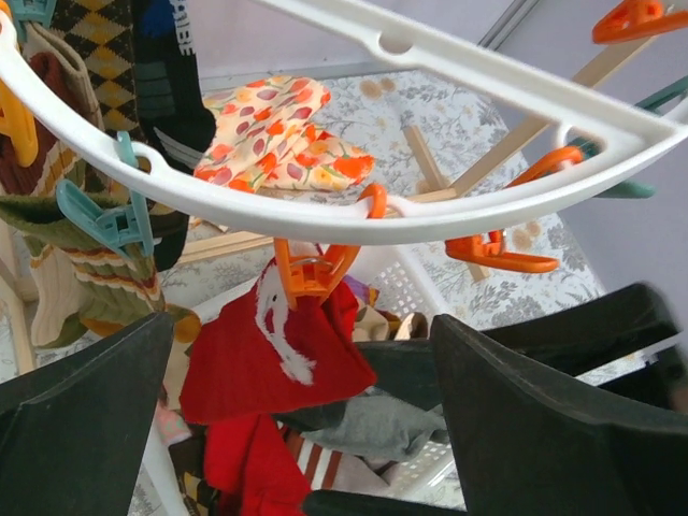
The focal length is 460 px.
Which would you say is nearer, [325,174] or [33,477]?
[33,477]

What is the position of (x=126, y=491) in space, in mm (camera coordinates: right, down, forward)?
(-54, 58, 109)

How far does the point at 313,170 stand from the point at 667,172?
54.0cm

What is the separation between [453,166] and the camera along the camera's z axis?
79.0cm

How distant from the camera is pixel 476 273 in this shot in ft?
2.337

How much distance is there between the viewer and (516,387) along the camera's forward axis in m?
0.092

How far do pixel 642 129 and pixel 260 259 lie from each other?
19.24 inches

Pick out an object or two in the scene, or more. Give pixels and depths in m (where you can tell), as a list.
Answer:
- red sock (263, 360)
- black sock (172, 75): 0.364 m
- olive striped sock (81, 280)
- orange clip (314, 274): 0.174 m

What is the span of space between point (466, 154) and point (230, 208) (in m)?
0.745

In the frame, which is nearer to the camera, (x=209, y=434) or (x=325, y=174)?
(x=209, y=434)

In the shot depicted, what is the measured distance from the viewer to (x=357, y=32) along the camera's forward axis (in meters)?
0.154

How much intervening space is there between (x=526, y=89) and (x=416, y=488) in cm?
40.3

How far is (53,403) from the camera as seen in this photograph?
0.252ft

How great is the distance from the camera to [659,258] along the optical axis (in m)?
0.779

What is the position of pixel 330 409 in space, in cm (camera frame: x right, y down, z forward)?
(-1.3, 14.1, 43.0)

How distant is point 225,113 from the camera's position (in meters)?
0.605

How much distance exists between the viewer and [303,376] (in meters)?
0.200

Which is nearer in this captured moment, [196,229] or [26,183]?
[26,183]
